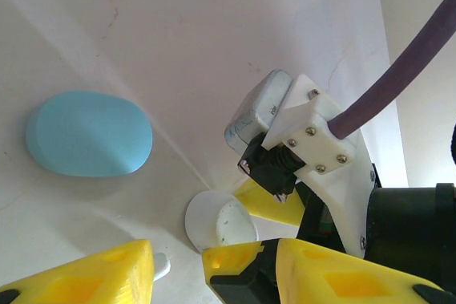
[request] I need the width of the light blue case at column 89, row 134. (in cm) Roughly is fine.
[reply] approximately 4 centimetres
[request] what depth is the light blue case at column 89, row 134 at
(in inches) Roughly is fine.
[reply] approximately 6 inches
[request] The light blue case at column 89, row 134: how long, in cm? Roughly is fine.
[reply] approximately 6 centimetres
